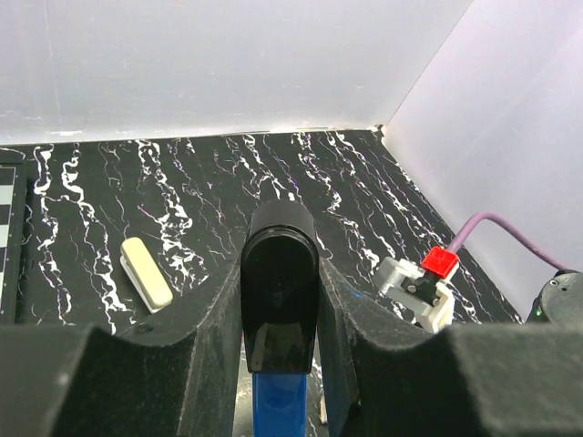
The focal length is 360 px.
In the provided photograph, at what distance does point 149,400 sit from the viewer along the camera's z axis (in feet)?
0.17

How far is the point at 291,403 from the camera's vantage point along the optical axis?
0.16m

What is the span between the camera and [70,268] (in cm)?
48.2

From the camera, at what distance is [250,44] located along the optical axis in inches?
25.10

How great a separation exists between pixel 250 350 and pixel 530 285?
0.78m

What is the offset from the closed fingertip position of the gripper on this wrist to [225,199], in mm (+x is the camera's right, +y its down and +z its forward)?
(-106, -57, 498)

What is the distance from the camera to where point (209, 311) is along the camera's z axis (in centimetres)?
8.7

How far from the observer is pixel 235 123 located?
765 millimetres

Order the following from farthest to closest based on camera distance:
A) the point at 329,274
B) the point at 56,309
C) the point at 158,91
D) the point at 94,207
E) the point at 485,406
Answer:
the point at 158,91 → the point at 94,207 → the point at 56,309 → the point at 329,274 → the point at 485,406

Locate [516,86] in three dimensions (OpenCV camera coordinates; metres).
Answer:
(0.462, -0.269, 0.704)

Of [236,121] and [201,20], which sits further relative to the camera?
[236,121]

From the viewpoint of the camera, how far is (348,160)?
33.41 inches

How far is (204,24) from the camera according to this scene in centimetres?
57.3

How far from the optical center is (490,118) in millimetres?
752

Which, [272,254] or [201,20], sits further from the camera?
[201,20]

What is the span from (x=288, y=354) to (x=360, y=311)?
60mm

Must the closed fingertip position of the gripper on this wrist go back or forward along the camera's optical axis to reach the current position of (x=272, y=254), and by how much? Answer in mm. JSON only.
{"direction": "back", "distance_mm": 29}

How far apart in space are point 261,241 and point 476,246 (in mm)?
810

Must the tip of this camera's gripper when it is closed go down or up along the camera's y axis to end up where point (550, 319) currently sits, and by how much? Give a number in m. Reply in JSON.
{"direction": "down", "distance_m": 0.041}

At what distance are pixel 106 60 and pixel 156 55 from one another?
0.252ft

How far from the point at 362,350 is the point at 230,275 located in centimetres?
6.0

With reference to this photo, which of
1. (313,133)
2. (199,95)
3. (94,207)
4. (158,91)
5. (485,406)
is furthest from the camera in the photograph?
(313,133)

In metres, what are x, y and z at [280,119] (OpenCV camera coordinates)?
(-0.011, -0.233, 0.818)

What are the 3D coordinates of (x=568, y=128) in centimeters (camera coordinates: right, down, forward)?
(51.5, -16.8, 63.8)

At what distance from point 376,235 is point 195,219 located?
36.0 cm

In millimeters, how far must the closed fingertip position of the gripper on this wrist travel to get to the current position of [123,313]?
397

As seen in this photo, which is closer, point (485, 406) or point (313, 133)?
point (485, 406)
